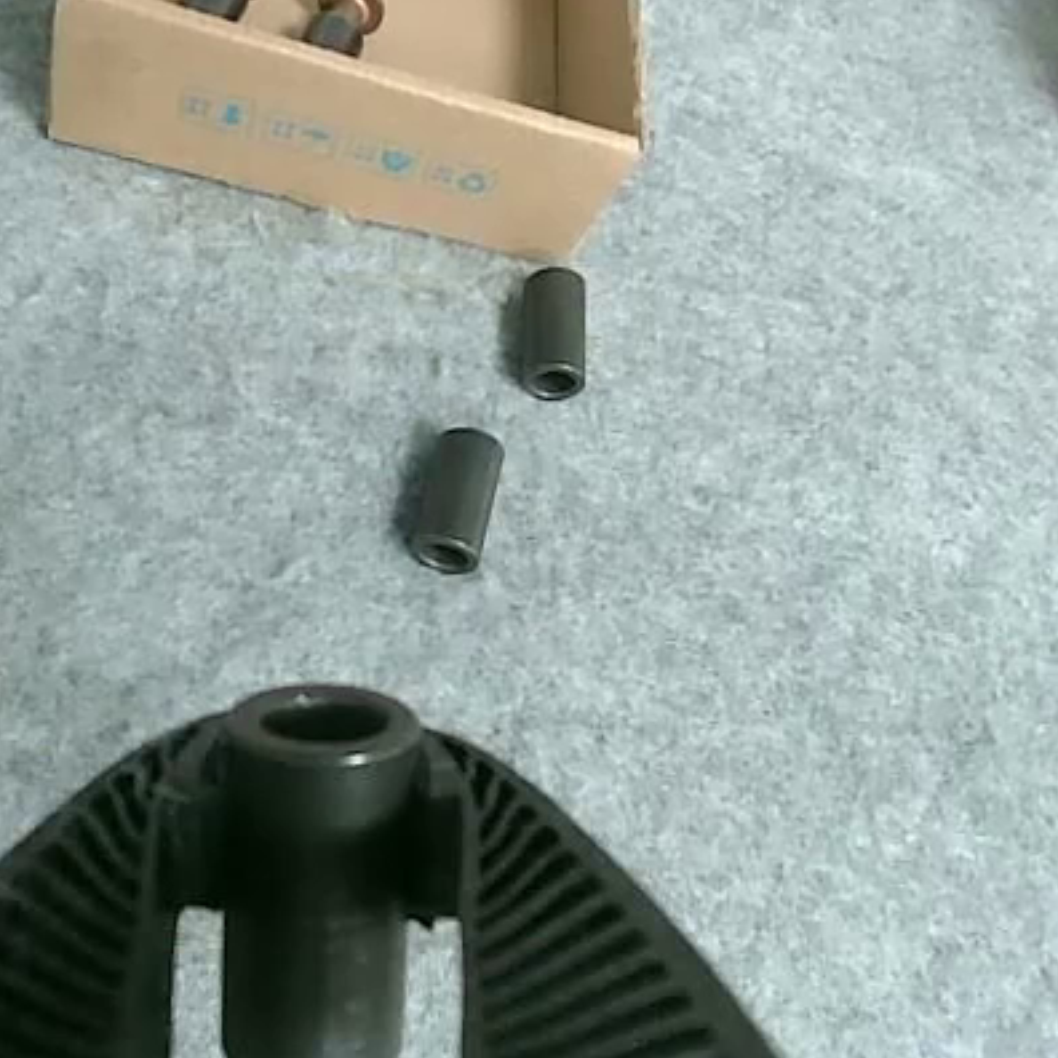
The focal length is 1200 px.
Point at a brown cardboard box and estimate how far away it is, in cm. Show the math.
Position in the image: (332, 132)
Edge pixels: (49, 73), (642, 73)
Apparent size = 642 - 49 = 593 px
Real size: about 15.8 cm
Depth = focal length * real size / apparent size = 1200 * 15.8 / 593 = 32.0 cm
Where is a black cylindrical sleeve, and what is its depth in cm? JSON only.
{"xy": [316, 957], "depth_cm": 10.8}
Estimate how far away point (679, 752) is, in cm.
30.2
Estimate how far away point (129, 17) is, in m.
0.284
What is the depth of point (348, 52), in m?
0.347
